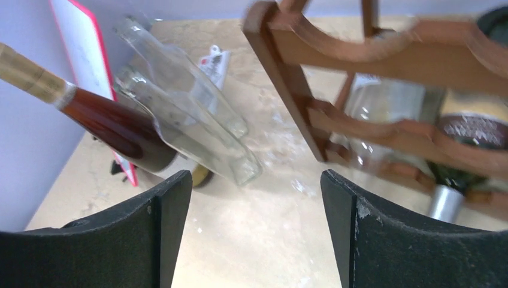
**How far must I push the gripper forward so the fingertips line up with the dark labelled bottle at (117, 124)? Reply in plain English.**
The dark labelled bottle at (117, 124): 13.6 centimeters.

**Whether the reddish-brown wine rack at (441, 54) is to the gripper's right.**
yes

**State whether the dark labelled bottle at (117, 124) appears left or right of the gripper. Reply in plain English.**
My answer: left.

**Report the distance the reddish-brown wine rack at (441, 54) lies ahead of the fingertips along the gripper's heading. Reply in plain English.**
About 3.8 centimeters, forward only.

